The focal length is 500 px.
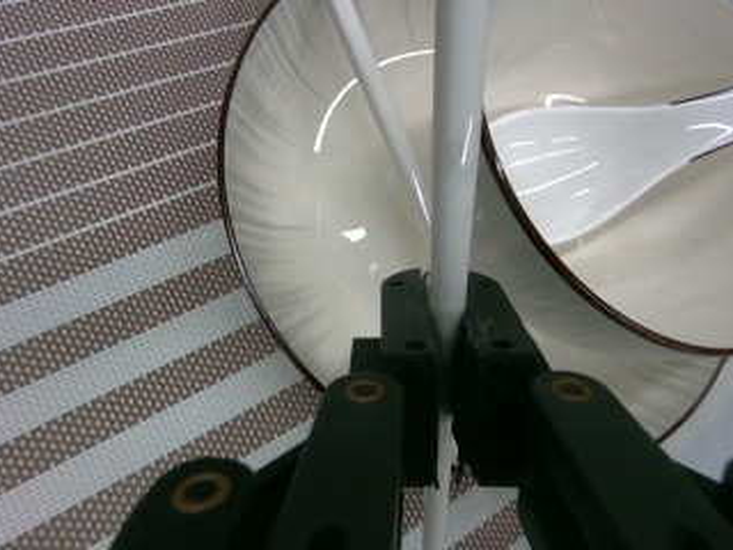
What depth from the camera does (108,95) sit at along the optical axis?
0.159 meters

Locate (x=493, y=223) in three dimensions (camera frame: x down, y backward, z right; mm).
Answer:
(-11, -106, 28)

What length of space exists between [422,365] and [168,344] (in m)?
0.097

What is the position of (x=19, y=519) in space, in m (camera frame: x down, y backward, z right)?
(0.061, -0.129, -0.087)

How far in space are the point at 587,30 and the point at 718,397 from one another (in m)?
0.152

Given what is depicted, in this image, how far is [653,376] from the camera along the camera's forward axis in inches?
6.28

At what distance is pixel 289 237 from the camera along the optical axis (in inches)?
5.88

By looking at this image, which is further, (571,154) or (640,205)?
(640,205)

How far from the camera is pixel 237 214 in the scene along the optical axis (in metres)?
0.130

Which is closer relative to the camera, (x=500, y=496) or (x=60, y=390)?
(x=60, y=390)

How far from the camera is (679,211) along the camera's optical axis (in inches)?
6.46

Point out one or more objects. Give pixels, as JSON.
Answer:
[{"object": "white chopstick", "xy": [459, 147]}]

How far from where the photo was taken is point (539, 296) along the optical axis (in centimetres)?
11.0

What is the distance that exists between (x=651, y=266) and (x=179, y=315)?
15.4cm

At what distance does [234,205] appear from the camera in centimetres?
13.0

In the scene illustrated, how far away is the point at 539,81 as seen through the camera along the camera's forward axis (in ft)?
0.514

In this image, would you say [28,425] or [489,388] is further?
[28,425]

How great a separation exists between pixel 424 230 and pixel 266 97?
6.5 cm
